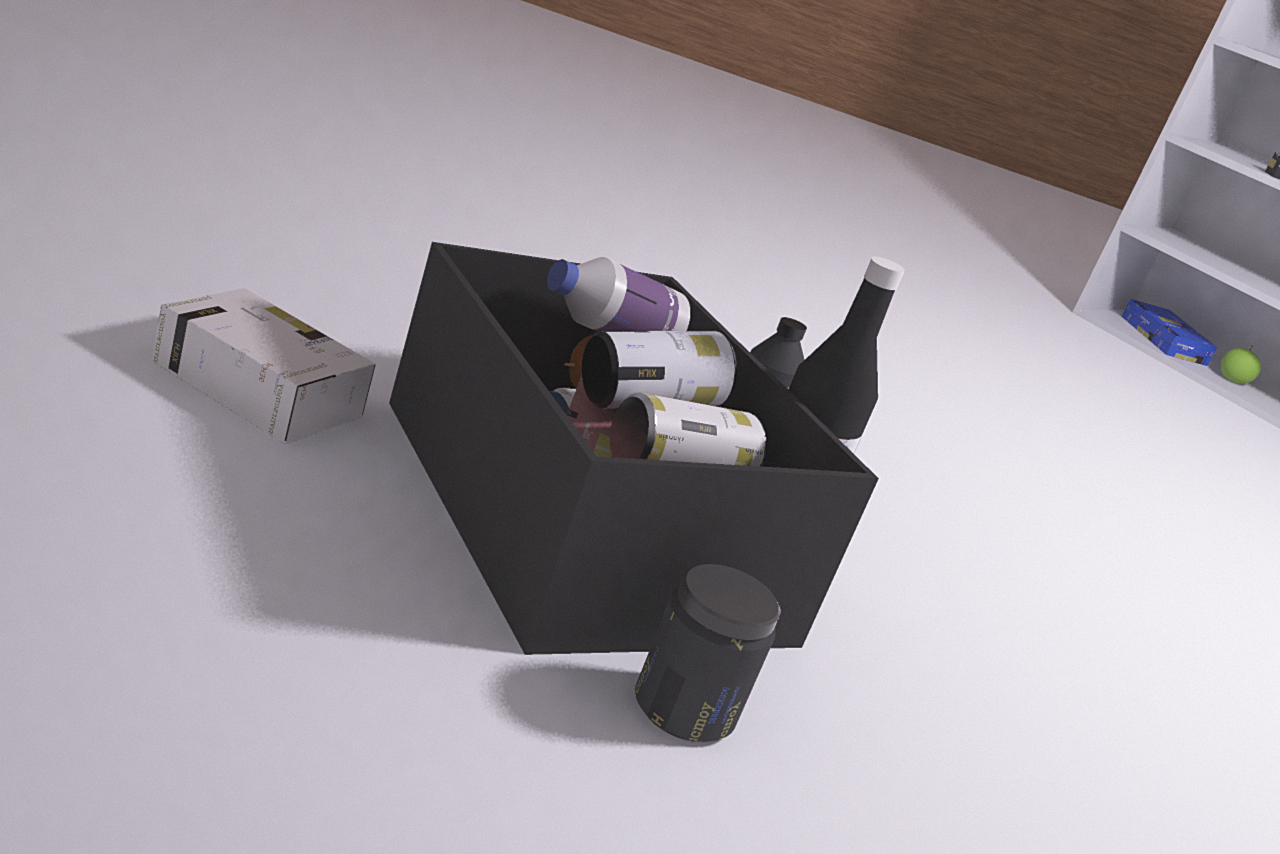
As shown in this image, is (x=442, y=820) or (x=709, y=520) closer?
(x=442, y=820)

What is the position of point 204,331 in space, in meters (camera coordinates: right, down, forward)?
(-0.381, -0.084, 1.147)

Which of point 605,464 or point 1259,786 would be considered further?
point 1259,786

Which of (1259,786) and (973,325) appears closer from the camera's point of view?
(1259,786)

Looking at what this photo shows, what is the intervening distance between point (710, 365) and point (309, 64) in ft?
4.792

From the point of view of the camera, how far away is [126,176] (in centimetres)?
156.4

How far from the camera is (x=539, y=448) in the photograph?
97.7cm

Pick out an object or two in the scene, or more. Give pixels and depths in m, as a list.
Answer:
- bottle (617, 297): 1.191 m

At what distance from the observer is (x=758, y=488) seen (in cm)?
98.8

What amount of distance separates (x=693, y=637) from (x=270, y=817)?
0.996ft

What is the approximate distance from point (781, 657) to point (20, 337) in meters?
0.718

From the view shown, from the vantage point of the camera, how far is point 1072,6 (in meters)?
3.542

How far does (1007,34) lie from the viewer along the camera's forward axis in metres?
3.584

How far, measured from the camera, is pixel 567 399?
1186mm

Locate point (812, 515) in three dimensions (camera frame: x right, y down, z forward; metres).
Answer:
(0.135, 0.069, 1.028)

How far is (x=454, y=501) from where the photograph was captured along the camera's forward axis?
1.109 meters

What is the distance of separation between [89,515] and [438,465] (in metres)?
0.296

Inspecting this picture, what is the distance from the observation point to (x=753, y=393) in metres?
1.180
